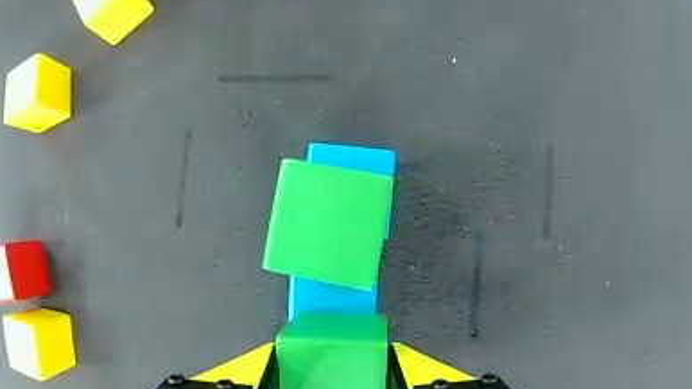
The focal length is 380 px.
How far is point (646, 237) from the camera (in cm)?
14.8
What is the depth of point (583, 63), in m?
0.152
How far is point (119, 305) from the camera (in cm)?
15.8
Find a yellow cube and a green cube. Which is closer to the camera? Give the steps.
Yellow cube: at (110, 0), depth ≈ 13.5 cm
Green cube: at (328, 210), depth ≈ 9.6 cm
Comparison: 9.6 < 13.5
Closer to the camera: green cube
